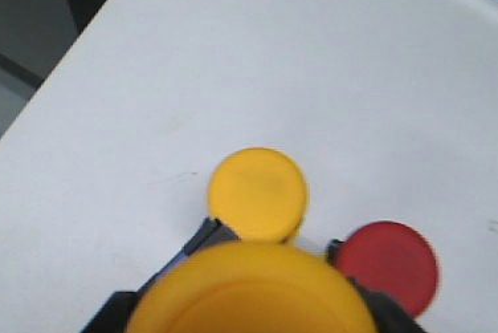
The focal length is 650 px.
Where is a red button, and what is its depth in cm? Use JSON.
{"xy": [388, 258], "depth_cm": 23.8}
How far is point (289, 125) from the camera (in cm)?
33.0
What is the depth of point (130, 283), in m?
0.302
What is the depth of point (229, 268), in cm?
10.1
